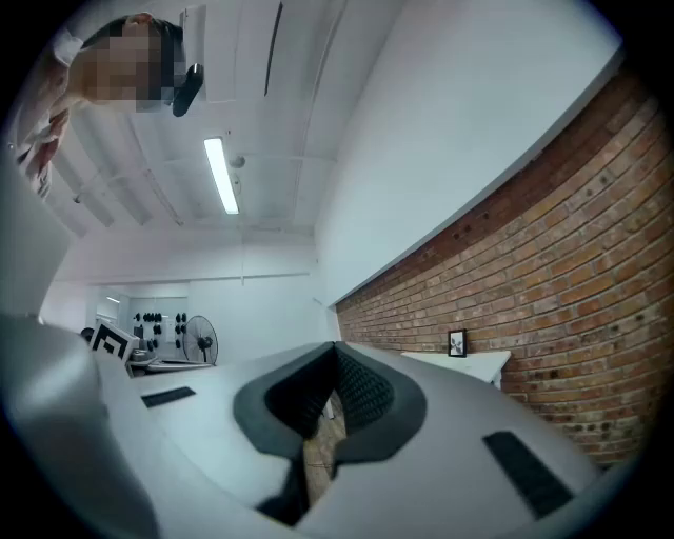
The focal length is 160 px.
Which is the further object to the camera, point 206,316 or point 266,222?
point 266,222

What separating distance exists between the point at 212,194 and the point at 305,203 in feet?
5.577

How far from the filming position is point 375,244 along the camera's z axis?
1257 millimetres

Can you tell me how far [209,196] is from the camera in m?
2.222

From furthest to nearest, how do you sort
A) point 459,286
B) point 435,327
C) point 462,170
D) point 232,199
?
point 232,199 > point 435,327 > point 459,286 > point 462,170

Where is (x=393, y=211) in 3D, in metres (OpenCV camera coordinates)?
(0.377, -0.379, 1.020)

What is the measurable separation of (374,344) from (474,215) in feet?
4.867

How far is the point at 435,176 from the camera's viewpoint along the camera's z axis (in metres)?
0.671

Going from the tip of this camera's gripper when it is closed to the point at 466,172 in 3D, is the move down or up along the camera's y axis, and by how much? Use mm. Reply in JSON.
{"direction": "up", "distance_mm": 462}

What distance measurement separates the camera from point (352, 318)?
2122mm

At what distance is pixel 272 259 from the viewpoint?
2.971 m

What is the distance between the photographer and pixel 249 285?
8.672ft

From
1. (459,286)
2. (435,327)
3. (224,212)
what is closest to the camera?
(459,286)

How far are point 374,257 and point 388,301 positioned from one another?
1.384 ft

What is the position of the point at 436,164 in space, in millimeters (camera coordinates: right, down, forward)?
(499, -516, 649)

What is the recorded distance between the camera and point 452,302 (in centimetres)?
77.9

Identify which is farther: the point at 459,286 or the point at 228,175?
the point at 228,175

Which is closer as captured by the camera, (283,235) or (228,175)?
(228,175)

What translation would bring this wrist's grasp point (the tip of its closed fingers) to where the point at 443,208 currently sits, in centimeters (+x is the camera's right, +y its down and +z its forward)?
(51.8, -33.2, 55.5)

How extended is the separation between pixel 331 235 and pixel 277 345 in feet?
6.521

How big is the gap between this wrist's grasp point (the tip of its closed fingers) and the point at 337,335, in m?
2.741

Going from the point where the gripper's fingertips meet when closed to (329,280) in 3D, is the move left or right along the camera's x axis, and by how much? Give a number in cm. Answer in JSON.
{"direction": "left", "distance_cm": 13.5}

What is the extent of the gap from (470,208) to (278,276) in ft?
9.510

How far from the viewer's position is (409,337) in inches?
43.49

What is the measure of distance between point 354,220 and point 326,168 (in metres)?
1.179

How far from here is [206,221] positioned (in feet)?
8.913

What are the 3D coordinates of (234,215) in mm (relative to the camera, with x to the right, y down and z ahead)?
(-2049, -1019, 2753)
